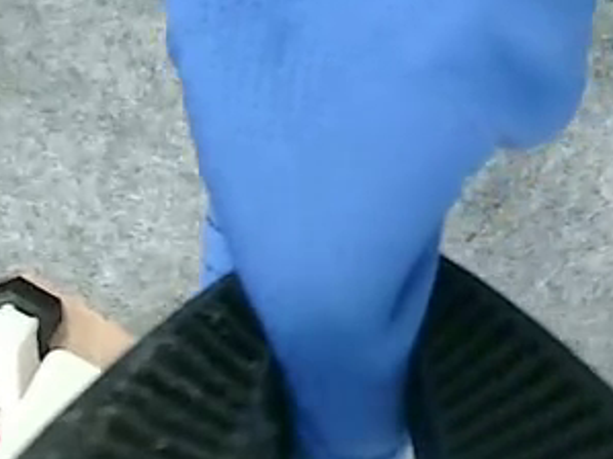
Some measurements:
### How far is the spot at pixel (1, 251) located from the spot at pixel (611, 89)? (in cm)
16.6

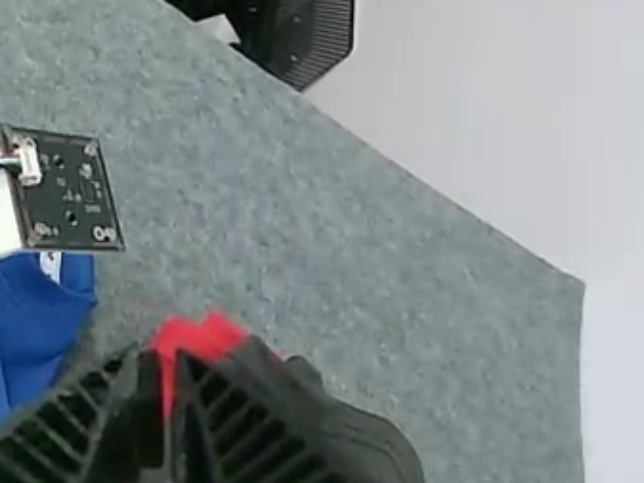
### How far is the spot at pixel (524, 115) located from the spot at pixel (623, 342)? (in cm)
31.3

